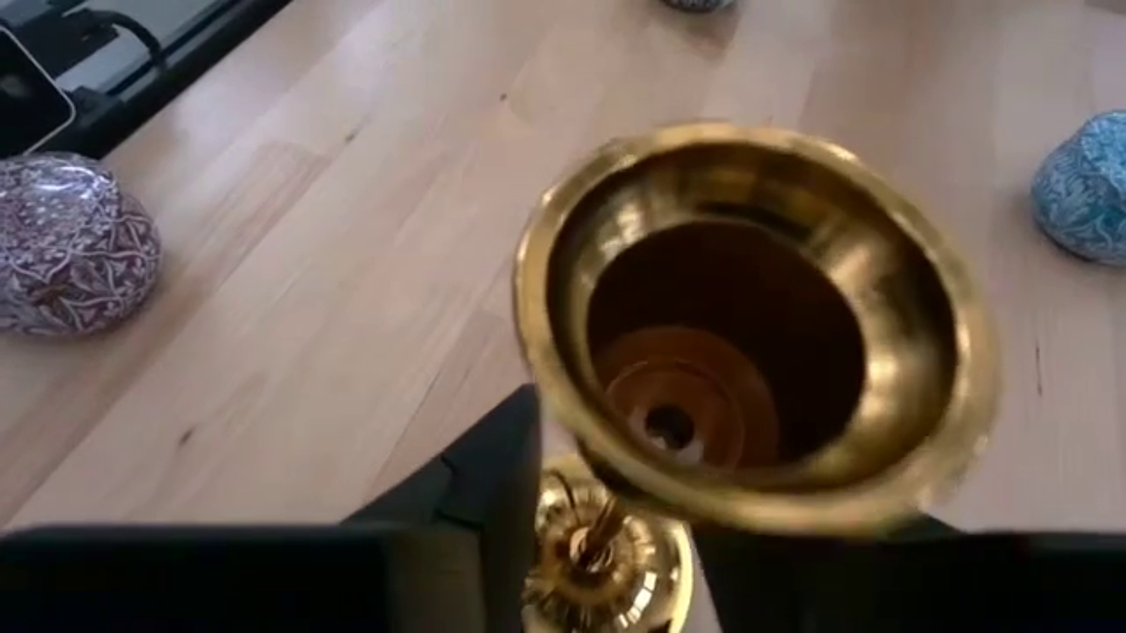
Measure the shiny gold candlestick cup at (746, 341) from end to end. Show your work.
Physical size ≈ 4.2 cm
Opposite edges: (702, 124), (785, 533)
Size in the image = √((785 - 702)² + (533 - 124)²) = 417 px
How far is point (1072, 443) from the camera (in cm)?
20.3
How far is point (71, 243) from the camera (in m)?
0.180
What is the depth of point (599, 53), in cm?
30.2
